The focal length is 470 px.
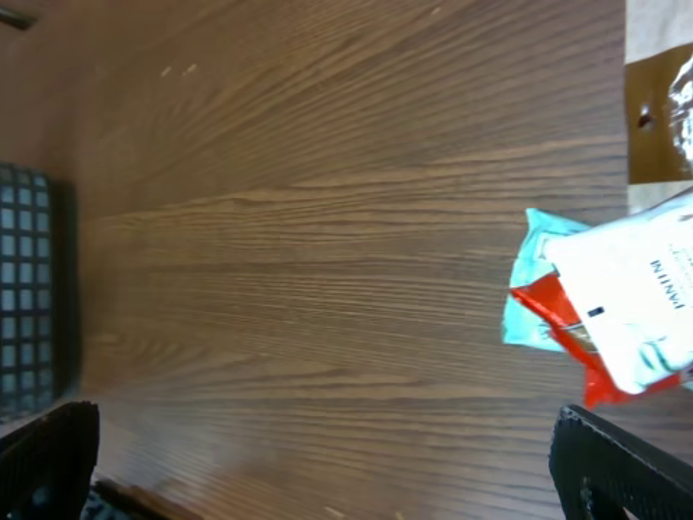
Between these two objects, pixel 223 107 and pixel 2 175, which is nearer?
pixel 223 107

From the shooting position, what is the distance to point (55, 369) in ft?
2.102

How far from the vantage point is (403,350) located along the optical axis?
1.200ft

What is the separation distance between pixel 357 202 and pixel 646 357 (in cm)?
24.3

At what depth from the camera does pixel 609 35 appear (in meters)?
0.292

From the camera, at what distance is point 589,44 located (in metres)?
0.298

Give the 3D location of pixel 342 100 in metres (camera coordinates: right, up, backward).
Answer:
(-0.004, 0.139, -0.408)

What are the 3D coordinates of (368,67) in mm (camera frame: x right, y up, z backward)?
(18, 162, -394)

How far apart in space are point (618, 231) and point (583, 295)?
3.2 centimetres

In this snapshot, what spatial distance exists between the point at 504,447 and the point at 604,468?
0.868 ft

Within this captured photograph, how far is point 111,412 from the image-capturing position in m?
0.617

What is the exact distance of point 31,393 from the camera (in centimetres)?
61.1

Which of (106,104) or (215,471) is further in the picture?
(106,104)

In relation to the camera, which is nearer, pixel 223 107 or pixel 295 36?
pixel 295 36

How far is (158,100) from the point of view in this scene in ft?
1.894

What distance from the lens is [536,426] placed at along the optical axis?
30.8cm

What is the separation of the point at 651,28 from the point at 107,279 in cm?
64.2

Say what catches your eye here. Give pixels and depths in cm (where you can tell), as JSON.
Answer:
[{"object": "teal foil packet", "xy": [532, 275]}, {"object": "red foil packet", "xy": [555, 322], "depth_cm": 22.8}]
